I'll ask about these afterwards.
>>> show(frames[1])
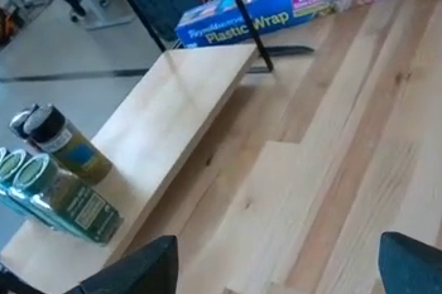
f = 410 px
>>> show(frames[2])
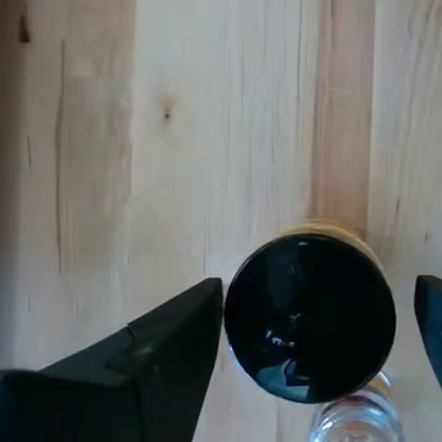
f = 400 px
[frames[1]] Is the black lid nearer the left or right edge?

Left

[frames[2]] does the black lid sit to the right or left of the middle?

Right

